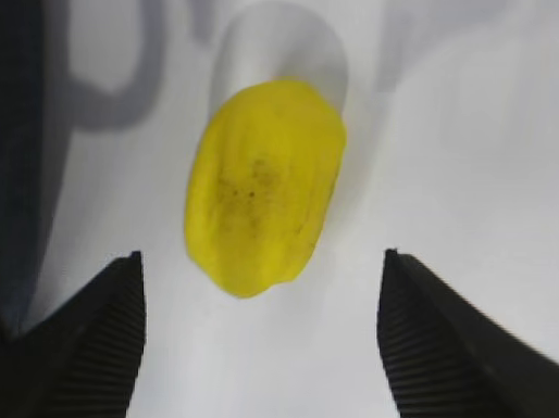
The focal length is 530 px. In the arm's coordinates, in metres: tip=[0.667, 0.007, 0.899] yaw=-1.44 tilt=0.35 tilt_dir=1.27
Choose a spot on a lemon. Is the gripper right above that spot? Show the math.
Lemon: at (264, 201)
Where the gripper would land: (281, 257)
Error right in the image ≈ -0.004 m
Error up in the image ≈ 0.016 m
Image right, in the arm's axes = (cos(yaw), sin(yaw)) = (cos(-1.44), sin(-1.44)) = (0.130, -0.991)
Image up, in the arm's axes = (-sin(yaw), cos(yaw)) = (0.991, 0.130)
Move = error right * image right + error up * image up = -0.004 * (0.130, -0.991) + 0.016 * (0.991, 0.130) = (0.015, 0.006) m
Goal = tip + move = (0.667, 0.007) + (0.015, 0.006) = (0.682, 0.013) m
Distance to move = sqrt(0.015^2 + 0.006^2) = 0.016 m
Lined up (within 0.02 m)? 0.016 < 0.02, so yes
